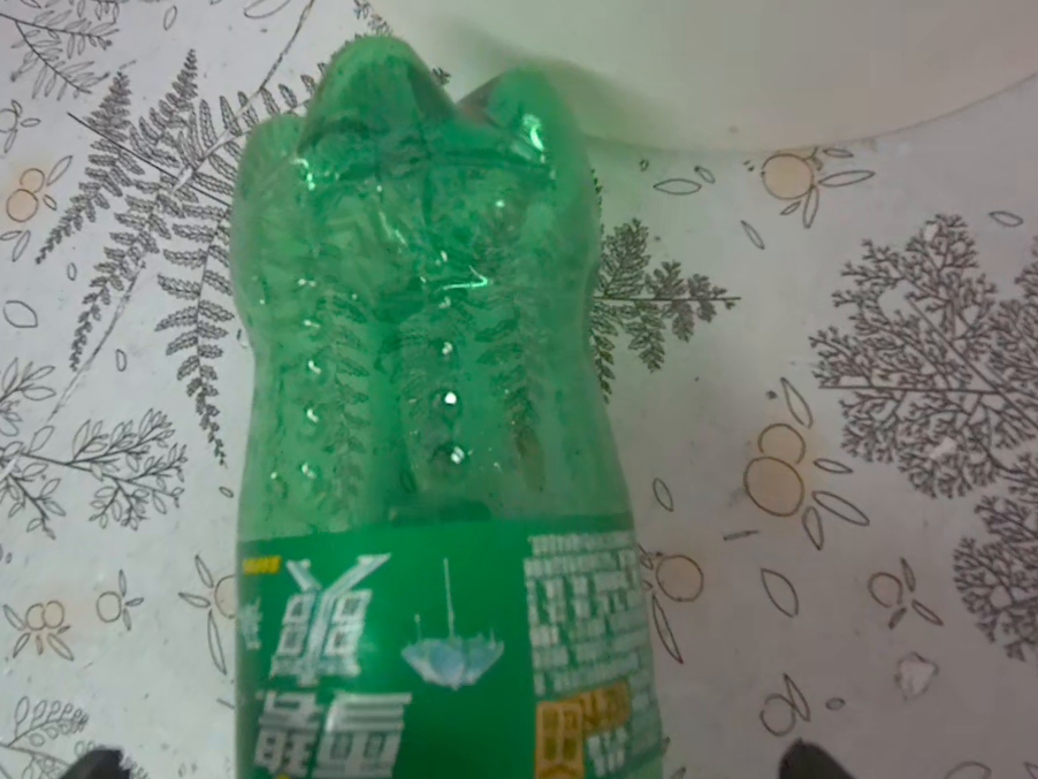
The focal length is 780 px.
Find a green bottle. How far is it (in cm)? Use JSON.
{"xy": [445, 701], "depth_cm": 8.9}
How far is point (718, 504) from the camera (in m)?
0.147
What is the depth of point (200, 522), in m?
0.163
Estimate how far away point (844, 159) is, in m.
0.159
